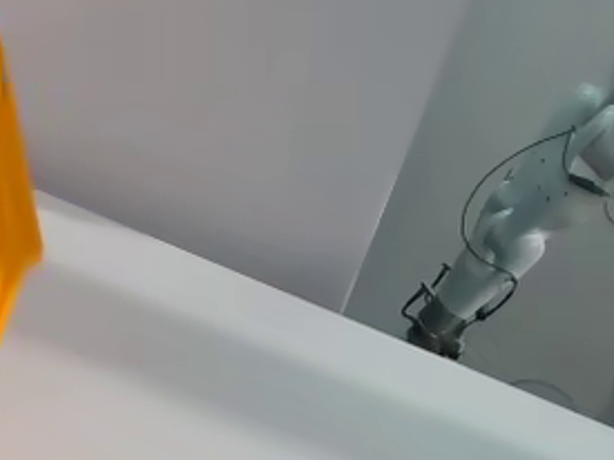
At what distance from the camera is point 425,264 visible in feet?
8.382

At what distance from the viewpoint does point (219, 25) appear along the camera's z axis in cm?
78.1

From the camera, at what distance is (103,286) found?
0.647 meters

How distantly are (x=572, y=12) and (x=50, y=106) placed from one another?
179.0 centimetres

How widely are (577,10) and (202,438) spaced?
205.2 cm

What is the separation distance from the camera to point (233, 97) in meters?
0.791

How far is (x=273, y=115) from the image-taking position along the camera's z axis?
2.598ft

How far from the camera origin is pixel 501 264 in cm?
191.3

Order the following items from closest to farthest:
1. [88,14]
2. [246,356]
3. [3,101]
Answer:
[3,101] < [246,356] < [88,14]

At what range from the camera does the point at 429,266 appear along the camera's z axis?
2551 mm

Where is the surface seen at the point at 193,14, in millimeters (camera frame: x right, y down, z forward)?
(-63, -119, 780)

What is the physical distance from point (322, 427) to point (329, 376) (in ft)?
0.228

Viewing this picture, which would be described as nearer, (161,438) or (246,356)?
(161,438)

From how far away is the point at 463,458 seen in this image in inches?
23.71

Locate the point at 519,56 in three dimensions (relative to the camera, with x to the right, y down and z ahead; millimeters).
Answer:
(385, -314, 2480)

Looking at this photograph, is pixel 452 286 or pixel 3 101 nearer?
pixel 3 101

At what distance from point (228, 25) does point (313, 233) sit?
0.128m

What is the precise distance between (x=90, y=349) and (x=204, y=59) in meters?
0.268

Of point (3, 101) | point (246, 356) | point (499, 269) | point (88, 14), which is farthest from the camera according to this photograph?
point (499, 269)

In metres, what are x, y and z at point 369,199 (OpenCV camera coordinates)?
(0.037, -0.018, 0.803)

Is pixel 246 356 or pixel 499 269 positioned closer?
pixel 246 356

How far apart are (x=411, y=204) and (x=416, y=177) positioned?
0.167 ft

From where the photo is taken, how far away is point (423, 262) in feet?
8.388
